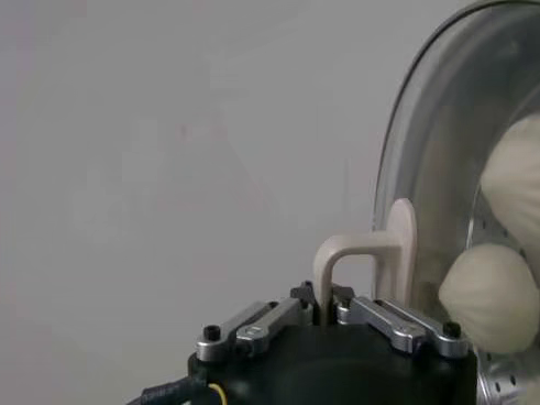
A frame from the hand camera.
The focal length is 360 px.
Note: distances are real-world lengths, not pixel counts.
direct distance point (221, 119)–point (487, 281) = 37 cm
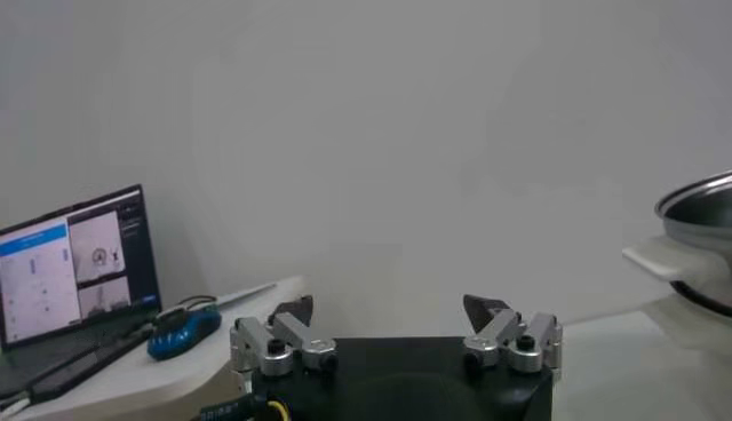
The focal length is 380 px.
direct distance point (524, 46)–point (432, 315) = 48 cm
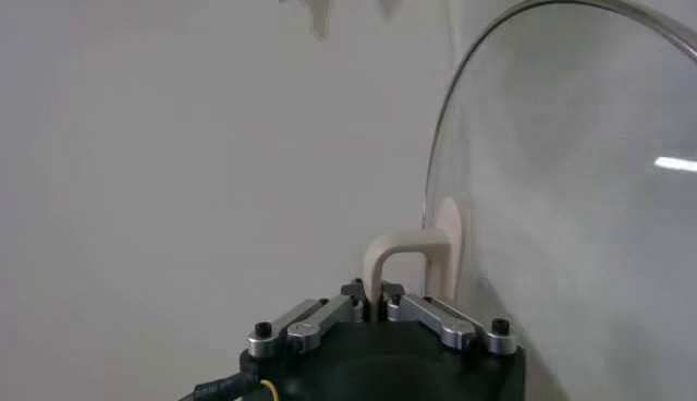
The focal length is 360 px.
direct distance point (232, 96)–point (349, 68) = 20 cm
